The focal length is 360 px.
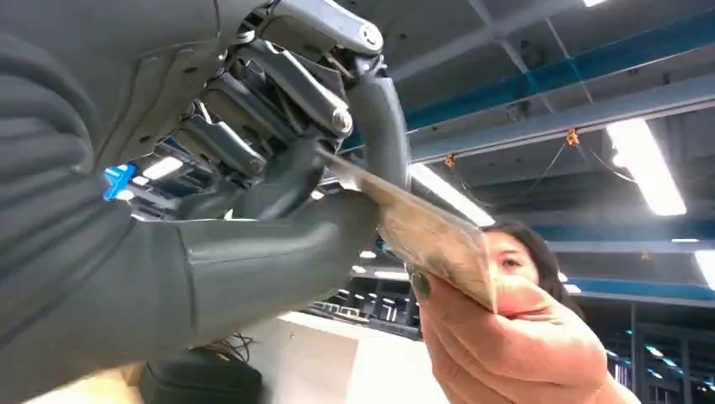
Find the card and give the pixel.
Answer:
[421,236]

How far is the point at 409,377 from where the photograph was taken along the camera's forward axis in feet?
1.414
